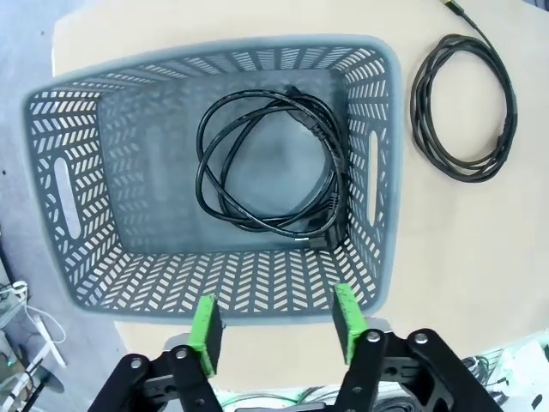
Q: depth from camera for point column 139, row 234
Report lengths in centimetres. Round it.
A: 36 cm
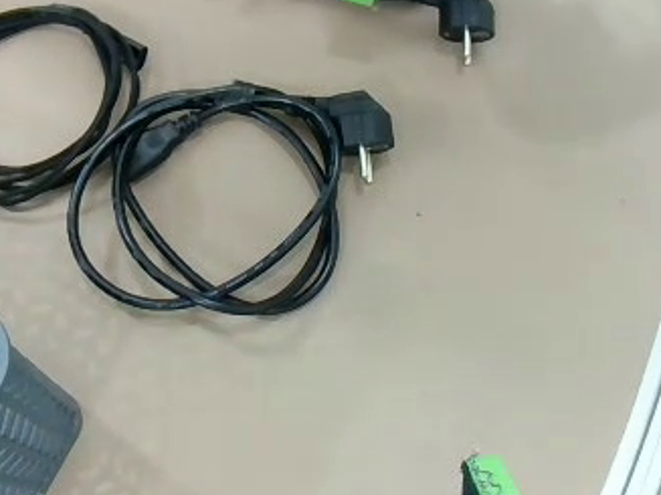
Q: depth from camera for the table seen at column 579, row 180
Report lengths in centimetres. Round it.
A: 44 cm
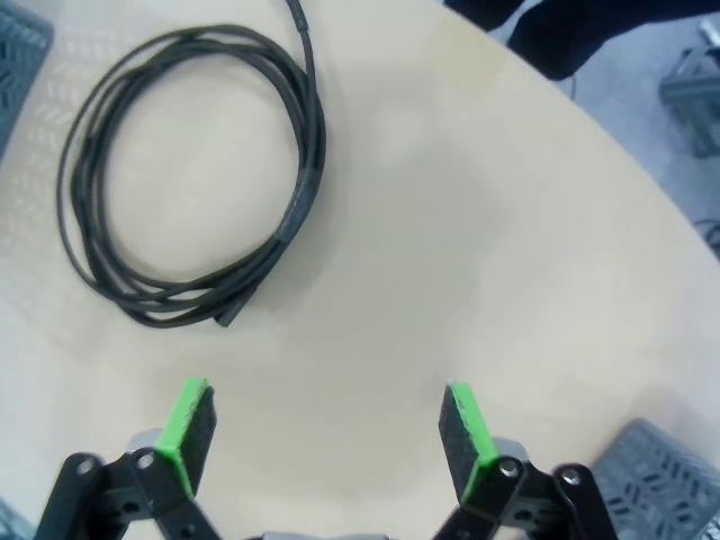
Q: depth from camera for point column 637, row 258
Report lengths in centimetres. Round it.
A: 23 cm
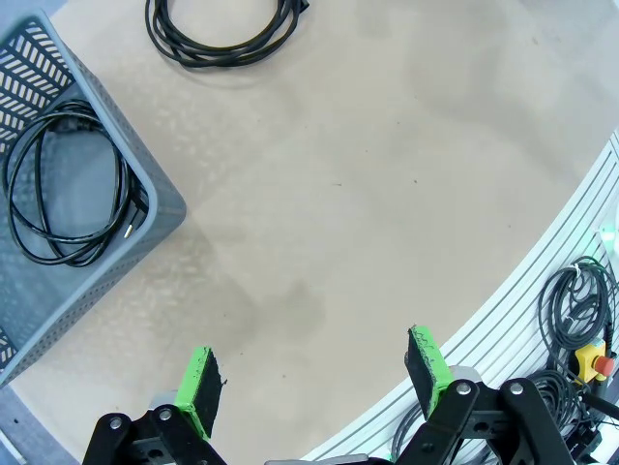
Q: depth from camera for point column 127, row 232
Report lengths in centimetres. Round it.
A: 31 cm
